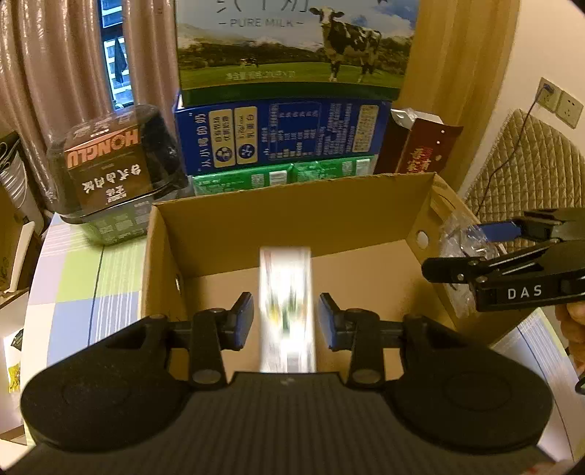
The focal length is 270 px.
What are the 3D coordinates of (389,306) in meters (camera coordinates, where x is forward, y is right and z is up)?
(0.322, 0.129, -0.093)

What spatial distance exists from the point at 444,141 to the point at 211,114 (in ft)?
1.110

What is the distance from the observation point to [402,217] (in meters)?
0.352

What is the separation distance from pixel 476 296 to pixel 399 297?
0.214m

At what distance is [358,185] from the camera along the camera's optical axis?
0.944 feet

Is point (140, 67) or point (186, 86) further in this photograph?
point (140, 67)

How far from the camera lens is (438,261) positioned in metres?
0.171

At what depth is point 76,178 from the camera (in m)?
0.250

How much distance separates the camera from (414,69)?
0.499 metres

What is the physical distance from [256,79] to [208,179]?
5.40 inches

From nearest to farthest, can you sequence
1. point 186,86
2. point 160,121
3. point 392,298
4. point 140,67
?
point 186,86 < point 160,121 < point 392,298 < point 140,67

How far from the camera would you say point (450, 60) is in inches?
19.58

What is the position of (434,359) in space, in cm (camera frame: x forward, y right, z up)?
(6.1, 4.0, -3.5)

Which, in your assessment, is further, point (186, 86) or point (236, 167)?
point (236, 167)

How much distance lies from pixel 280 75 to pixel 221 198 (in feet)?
0.484

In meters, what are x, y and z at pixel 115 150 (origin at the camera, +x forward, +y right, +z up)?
(0.262, -0.201, 0.096)

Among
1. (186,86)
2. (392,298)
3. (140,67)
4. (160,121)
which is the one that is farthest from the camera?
(140,67)

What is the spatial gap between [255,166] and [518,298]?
1.027ft

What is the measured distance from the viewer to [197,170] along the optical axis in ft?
1.048

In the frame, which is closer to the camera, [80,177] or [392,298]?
[80,177]

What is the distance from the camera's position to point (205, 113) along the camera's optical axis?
0.270 m

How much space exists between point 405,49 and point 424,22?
323 mm

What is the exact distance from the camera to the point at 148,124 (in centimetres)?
27.9
